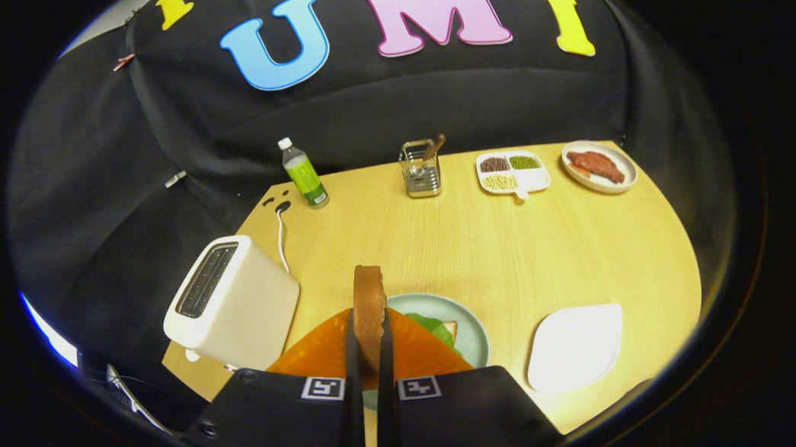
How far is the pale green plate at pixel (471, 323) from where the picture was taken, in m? 0.28
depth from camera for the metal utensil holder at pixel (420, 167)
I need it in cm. 50
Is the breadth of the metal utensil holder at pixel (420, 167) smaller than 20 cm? yes
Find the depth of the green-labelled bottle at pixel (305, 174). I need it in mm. 598
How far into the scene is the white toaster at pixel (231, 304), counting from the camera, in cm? 26
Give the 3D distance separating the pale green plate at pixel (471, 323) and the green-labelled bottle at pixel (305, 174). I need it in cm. 51
